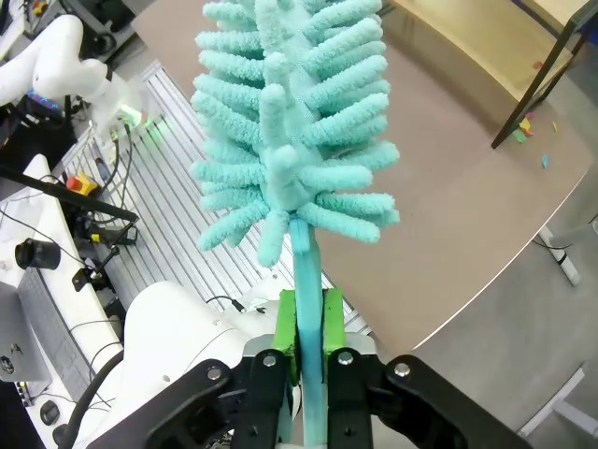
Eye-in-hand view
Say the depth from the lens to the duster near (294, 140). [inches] The duster near (294, 140) sits about 3.9 inches away.
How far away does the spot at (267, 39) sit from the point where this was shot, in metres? I'd estimate 0.091 metres.
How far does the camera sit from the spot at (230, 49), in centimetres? Close to 9.9 centimetres.
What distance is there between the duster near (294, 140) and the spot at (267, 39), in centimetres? Around 3.3 centimetres.
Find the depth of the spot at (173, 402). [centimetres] That's 8.1 centimetres.
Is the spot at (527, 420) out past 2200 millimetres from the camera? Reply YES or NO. NO
